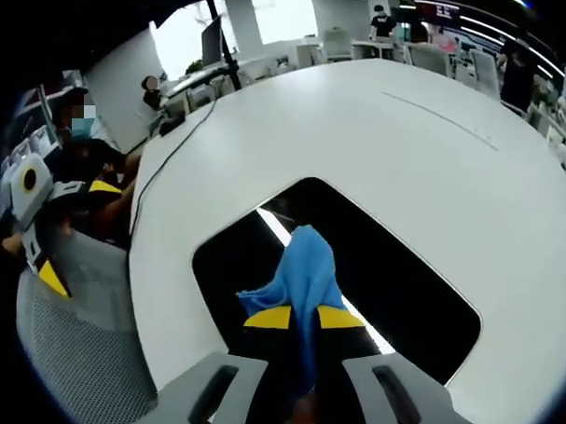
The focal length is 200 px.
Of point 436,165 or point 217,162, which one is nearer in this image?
point 436,165

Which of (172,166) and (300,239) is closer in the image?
(300,239)

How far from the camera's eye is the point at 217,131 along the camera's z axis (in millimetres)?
359

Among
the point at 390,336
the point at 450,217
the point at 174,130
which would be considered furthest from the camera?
the point at 174,130

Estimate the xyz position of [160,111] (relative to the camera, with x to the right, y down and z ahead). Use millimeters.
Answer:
(-1452, -1189, 1770)

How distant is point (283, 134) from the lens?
0.928 feet

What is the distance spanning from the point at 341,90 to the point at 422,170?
31.3 centimetres

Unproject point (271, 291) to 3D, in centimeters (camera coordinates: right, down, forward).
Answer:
(-0.7, 4.8, 11.3)

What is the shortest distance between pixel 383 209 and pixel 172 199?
0.26m

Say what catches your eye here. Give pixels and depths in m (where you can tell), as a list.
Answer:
- dark mirror (395, 270)
- blue cloth (303, 270): 0.109 m

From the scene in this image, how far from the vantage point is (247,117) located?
36.7cm

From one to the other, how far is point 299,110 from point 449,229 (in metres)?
0.32

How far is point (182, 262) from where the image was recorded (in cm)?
17.4

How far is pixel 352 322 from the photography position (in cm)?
7.9

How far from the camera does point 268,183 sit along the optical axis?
8.53 inches

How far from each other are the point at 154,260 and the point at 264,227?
13.7 cm

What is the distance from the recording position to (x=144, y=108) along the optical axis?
161.2cm

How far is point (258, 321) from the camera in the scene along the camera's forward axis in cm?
8.4
